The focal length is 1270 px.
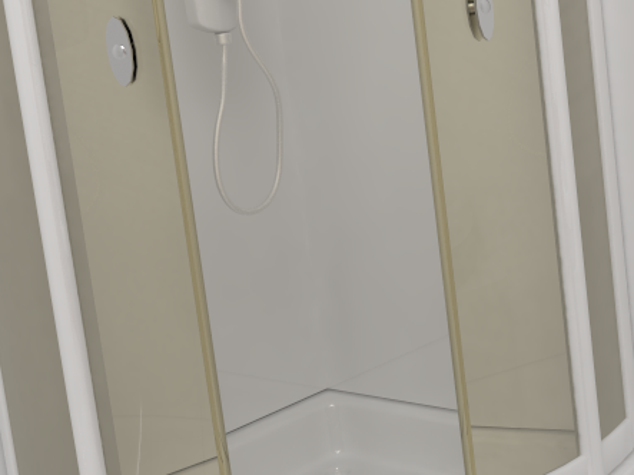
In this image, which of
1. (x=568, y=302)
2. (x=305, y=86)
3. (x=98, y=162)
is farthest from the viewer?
(x=305, y=86)

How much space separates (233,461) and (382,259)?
0.55 m

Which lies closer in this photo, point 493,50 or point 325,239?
point 493,50

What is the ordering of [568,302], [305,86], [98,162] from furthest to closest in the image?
1. [305,86]
2. [568,302]
3. [98,162]

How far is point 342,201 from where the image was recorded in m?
2.89

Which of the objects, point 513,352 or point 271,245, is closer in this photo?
point 513,352

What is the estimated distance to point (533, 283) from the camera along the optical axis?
2156 millimetres

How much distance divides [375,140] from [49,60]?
92cm

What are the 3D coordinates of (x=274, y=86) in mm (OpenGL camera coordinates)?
(-87, 306, -2566)

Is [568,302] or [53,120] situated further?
[568,302]

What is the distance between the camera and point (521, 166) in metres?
2.12

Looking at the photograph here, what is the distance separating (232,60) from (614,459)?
3.89 ft

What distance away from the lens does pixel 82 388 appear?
7.08ft

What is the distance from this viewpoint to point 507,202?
210cm

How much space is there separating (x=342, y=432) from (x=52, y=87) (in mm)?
1257

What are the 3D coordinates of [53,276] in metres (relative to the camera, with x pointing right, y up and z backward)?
(-0.43, -0.06, -2.13)

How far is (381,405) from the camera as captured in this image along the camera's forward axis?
291cm

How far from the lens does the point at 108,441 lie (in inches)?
85.6

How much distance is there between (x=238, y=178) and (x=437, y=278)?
50 cm

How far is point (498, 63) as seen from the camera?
2.07m

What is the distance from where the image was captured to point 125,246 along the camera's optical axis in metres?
2.07

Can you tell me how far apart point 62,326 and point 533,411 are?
808mm

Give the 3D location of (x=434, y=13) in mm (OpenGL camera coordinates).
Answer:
(186, 354, -1987)
